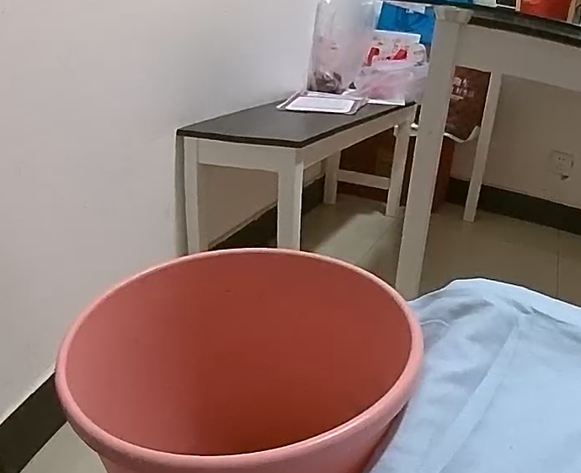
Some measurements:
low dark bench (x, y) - (290, 133)
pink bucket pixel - (238, 402)
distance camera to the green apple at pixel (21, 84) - green apple not visible
